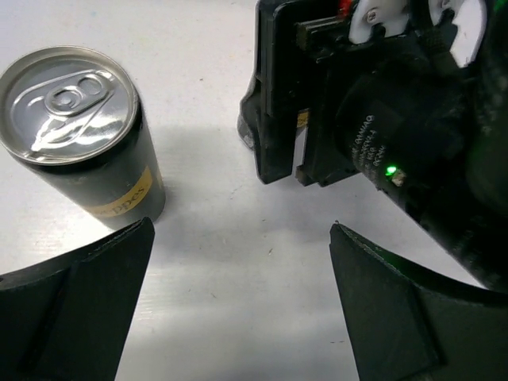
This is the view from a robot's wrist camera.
What's the depth to the can? Reply in plain English.
The can appears at a camera distance of 11.7 cm.
What lateral offset separates the can from the gripper's fingertips? Reply in plain English.
To line the gripper up with the can, it needs to move 6.2 cm to the left.
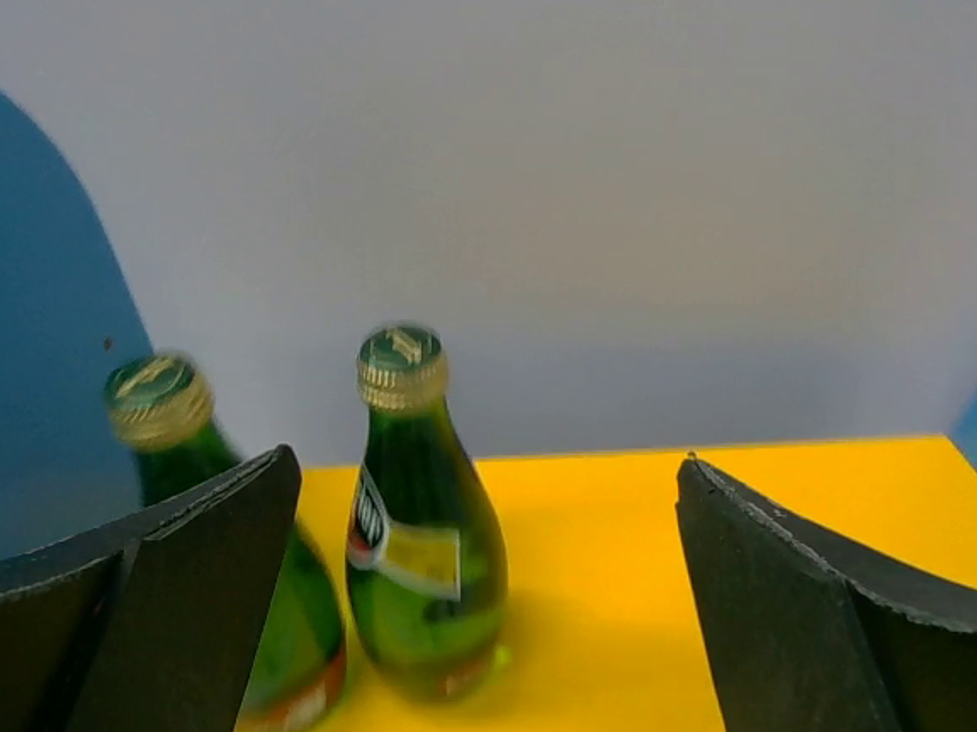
What's the depth to the yellow board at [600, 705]? Reply in plain English.
The yellow board appears at a camera distance of 30.7 cm.
What lateral offset separates the green cap at [403, 360] from the gripper's fingertips? Reply in plain English.
To line the gripper up with the green cap at [403, 360], it needs to move 2.7 cm to the left.
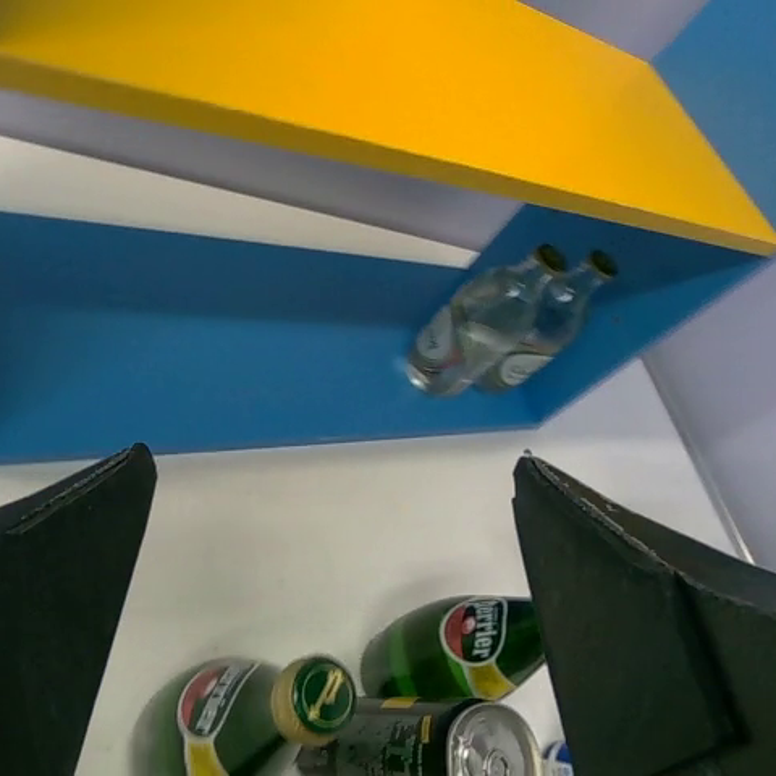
What's the depth to the yellow board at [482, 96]? Reply in plain English.
The yellow board appears at a camera distance of 32.1 cm.
What lateral offset separates the black can from the gripper's fingertips? Reply in plain English.
To line the gripper up with the black can, it needs to move 2.5 cm to the right.
